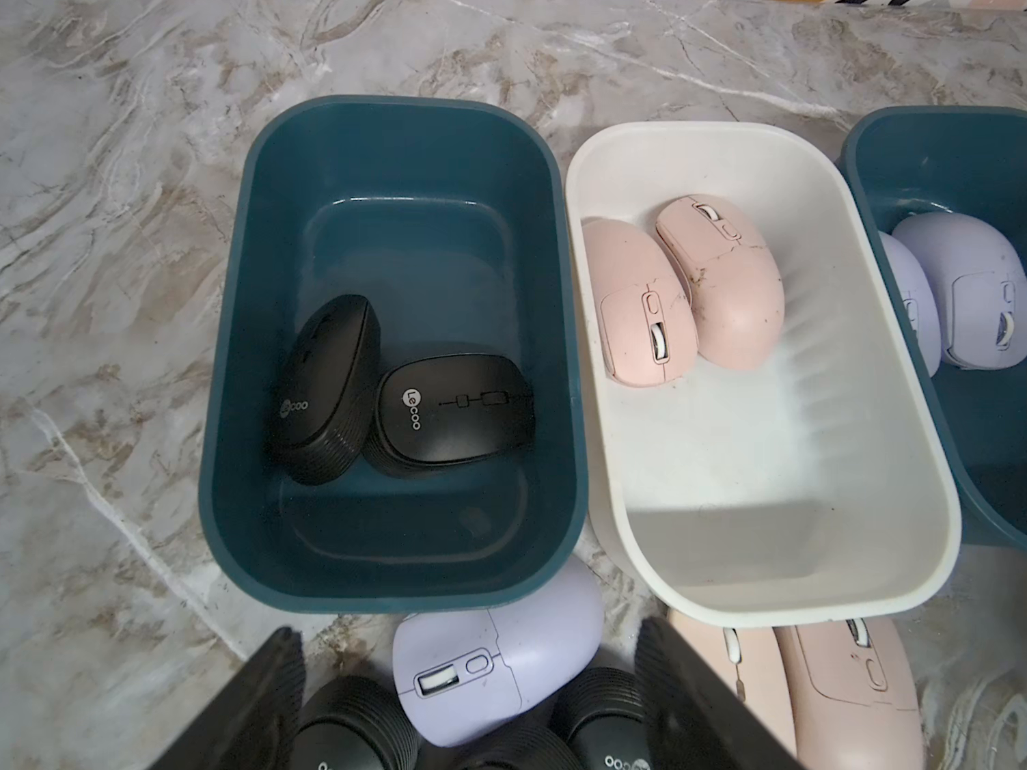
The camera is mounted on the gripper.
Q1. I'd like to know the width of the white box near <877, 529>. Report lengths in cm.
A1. Approximately 16.6 centimeters.

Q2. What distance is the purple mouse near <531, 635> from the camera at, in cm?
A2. 20.8 centimeters or so.

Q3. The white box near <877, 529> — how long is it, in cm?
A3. 24.6 centimeters end to end.

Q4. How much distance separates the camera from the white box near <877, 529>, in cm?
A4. 23.2 centimeters, roughly.

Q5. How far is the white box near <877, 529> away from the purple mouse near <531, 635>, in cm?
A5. My estimate is 18.5 centimeters.

